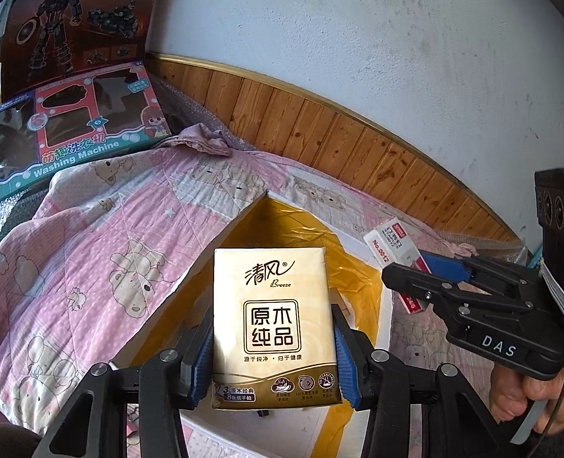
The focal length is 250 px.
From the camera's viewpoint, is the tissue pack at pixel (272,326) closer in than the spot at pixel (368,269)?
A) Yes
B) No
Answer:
A
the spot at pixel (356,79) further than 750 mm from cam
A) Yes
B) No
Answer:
B
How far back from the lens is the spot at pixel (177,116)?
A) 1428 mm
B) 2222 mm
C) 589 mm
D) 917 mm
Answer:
C
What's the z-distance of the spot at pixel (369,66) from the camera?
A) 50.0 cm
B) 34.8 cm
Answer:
A
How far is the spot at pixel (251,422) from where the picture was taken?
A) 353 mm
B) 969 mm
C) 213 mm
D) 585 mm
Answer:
C
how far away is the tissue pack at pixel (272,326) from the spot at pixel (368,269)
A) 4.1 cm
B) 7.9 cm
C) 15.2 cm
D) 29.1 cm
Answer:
D
